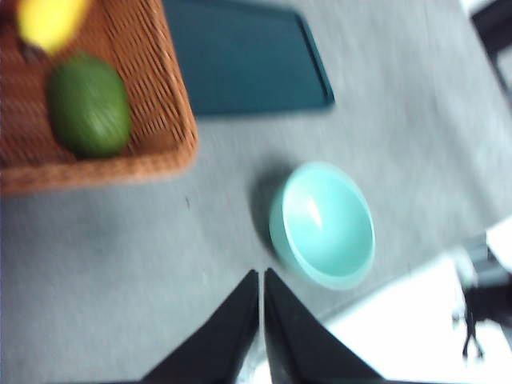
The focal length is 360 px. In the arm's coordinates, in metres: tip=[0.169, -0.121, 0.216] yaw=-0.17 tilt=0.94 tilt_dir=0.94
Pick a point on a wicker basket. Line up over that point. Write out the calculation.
Wicker basket: at (156, 89)
Where the gripper would land: (127, 329)
Error right in the picture ≈ -0.018 m (measured in the arm's xy plane; from this camera angle, the point appears right of the landing spot)
Error up in the picture ≈ 0.185 m
Picture right, in the arm's axes = (cos(yaw), sin(yaw)) = (cos(-0.17), sin(-0.17)) = (0.986, -0.169)
Picture up, in the arm's axes = (-sin(yaw), cos(yaw)) = (0.169, 0.986)
Move = error right × picture right + error up × picture up = -0.018 × (0.986, -0.169) + 0.185 × (0.169, 0.986) = (0.014, 0.185) m
New position = tip + move = (0.169, -0.121) + (0.014, 0.185) = (0.183, 0.064) m
Length of the move = √(0.014² + 0.185²) = 0.186 m
Lined up to begin with (within 0.02 m)? 0.186 ≥ 0.02, so no
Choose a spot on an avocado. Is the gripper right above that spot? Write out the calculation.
Avocado: at (88, 104)
Where the gripper would land: (127, 329)
Error right in the picture ≈ -0.063 m
Error up in the picture ≈ 0.143 m
Picture right, in the arm's axes = (cos(yaw), sin(yaw)) = (cos(-0.17), sin(-0.17)) = (0.986, -0.169)
Picture up, in the arm's axes = (-sin(yaw), cos(yaw)) = (0.169, 0.986)
Move = error right × picture right + error up × picture up = -0.063 × (0.986, -0.169) + 0.143 × (0.169, 0.986) = (-0.038, 0.152) m
New position = tip + move = (0.169, -0.121) + (-0.038, 0.152) = (0.131, 0.031) m
Length of the move = √((-0.038)² + 0.152²) = 0.157 m
Lined up (within 0.02 m)? 0.157 ≥ 0.02, so no
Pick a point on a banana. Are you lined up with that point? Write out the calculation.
Banana: at (50, 21)
Where the gripper would land: (127, 329)
Error right in the picture ≈ -0.102 m
Error up in the picture ≈ 0.208 m
Picture right, in the arm's axes = (cos(yaw), sin(yaw)) = (cos(-0.17), sin(-0.17)) = (0.986, -0.169)
Picture up, in the arm's axes = (-sin(yaw), cos(yaw)) = (0.169, 0.986)
Move = error right × picture right + error up × picture up = -0.102 × (0.986, -0.169) + 0.208 × (0.169, 0.986) = (-0.065, 0.222) m
New position = tip + move = (0.169, -0.121) + (-0.065, 0.222) = (0.104, 0.101) m
Length of the move = √((-0.065)² + 0.222²) = 0.231 m
Lined up (within 0.02 m)? 0.231 ≥ 0.02, so no
